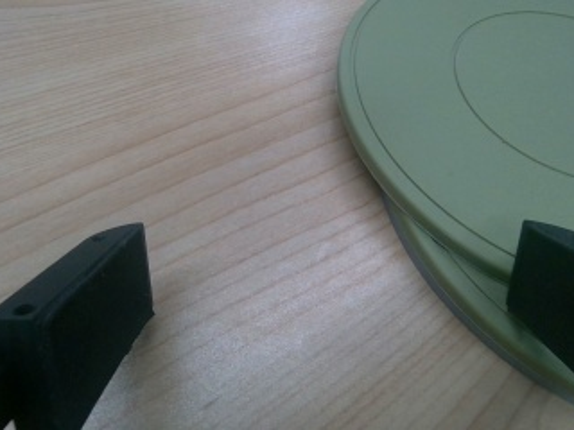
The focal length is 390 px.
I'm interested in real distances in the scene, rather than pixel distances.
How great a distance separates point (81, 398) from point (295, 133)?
0.100 metres

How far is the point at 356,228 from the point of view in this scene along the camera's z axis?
0.390 feet

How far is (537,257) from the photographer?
0.262 feet

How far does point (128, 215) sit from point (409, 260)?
3.35 inches

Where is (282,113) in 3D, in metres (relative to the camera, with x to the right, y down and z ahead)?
(-0.002, -0.037, 0.141)

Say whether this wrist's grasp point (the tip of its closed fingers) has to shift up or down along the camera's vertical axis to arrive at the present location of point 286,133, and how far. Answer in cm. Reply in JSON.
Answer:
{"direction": "up", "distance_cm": 3.6}

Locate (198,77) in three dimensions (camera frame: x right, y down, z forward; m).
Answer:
(-0.034, -0.052, 0.148)

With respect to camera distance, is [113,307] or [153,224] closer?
[113,307]

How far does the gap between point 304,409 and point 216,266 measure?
4.4cm

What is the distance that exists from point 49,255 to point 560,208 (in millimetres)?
140

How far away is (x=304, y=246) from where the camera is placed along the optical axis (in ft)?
0.378

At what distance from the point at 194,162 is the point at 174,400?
0.234 feet

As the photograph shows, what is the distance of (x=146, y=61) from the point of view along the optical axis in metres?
0.151

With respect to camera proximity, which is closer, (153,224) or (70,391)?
(70,391)

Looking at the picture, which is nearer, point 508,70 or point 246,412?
point 246,412

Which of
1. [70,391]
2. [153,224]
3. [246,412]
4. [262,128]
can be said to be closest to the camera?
[70,391]

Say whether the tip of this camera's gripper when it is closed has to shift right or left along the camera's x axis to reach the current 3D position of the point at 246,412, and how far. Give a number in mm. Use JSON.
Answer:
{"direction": "left", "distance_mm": 19}

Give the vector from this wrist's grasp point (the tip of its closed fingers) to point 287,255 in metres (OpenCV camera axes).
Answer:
(-0.009, 0.004, 0.000)

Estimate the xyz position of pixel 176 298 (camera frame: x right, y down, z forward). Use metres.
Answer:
(-0.030, 0.023, 0.106)

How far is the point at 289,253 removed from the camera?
0.374ft

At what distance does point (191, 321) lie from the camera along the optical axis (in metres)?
0.103

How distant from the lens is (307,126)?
0.138 m

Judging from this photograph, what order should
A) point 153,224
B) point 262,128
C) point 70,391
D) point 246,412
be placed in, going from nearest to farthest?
point 70,391, point 246,412, point 153,224, point 262,128

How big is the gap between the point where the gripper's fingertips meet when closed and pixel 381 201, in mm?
26

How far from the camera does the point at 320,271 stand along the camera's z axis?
0.366 feet

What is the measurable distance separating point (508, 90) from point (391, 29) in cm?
4.6

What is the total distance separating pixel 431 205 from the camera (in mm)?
111
